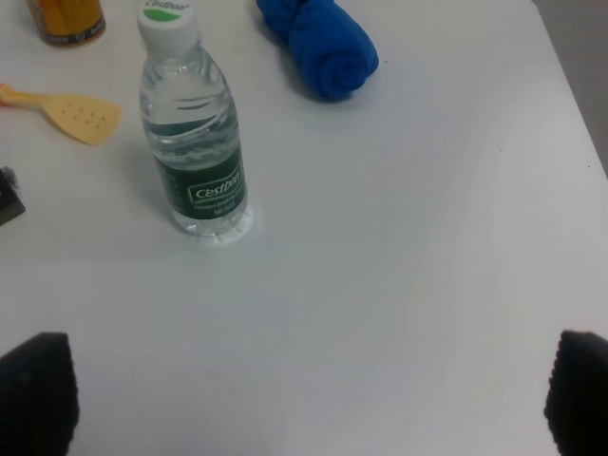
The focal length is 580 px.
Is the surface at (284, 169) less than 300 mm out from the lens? No.
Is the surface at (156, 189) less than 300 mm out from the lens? No.
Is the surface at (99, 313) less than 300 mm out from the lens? No.
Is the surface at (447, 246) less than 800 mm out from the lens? Yes.
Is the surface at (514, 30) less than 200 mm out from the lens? No.
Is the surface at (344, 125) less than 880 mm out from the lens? Yes.
